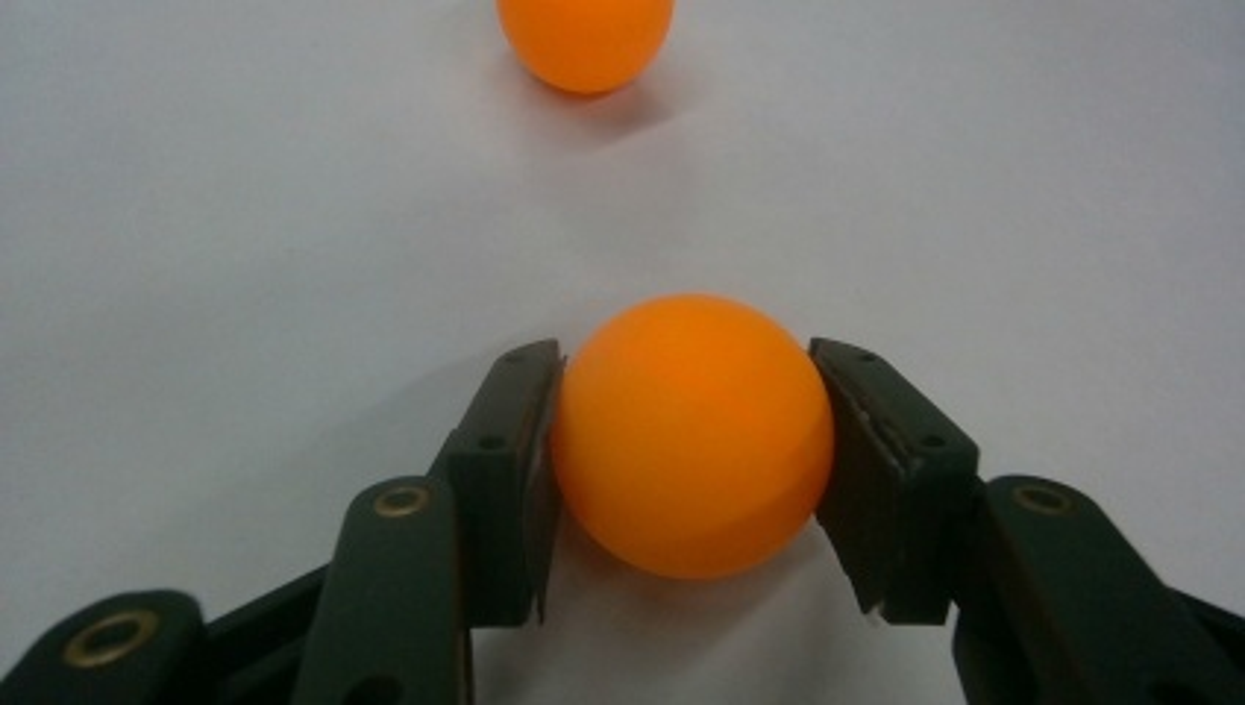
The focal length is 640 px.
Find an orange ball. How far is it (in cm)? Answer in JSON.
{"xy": [694, 427], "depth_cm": 6.8}
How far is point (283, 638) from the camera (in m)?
0.062
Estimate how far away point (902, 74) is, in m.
0.183
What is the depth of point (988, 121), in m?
0.179
